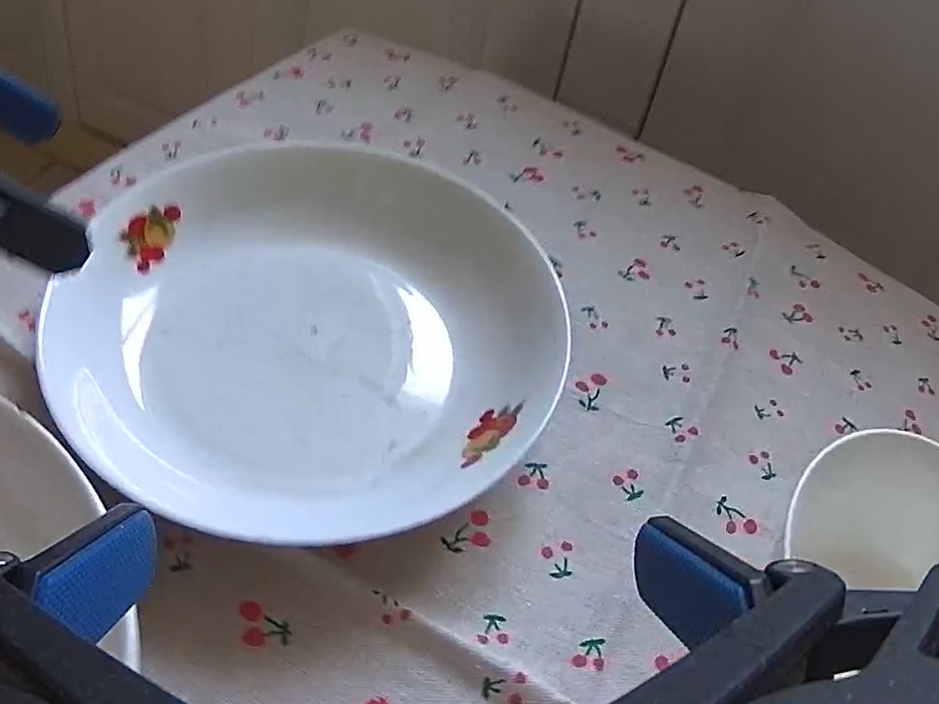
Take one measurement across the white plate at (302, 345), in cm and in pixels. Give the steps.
Physical size ≈ 17.4 cm
Edges: (37, 335), (567, 353)
Size in the image = √((567 − 37)² + (353 − 335)²) = 530 px
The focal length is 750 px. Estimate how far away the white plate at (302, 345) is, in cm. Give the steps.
Depth = focal length × physical size ÷ size in the image = 750 × 17.4 ÷ 530 = 24.6 cm
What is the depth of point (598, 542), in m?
0.230
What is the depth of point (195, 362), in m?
0.264
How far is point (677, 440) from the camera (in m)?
0.259
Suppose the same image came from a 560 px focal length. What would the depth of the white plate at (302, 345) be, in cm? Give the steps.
Depth = focal length × physical size ÷ size in the image = 560 × 17.4 ÷ 530 = 18.4 cm
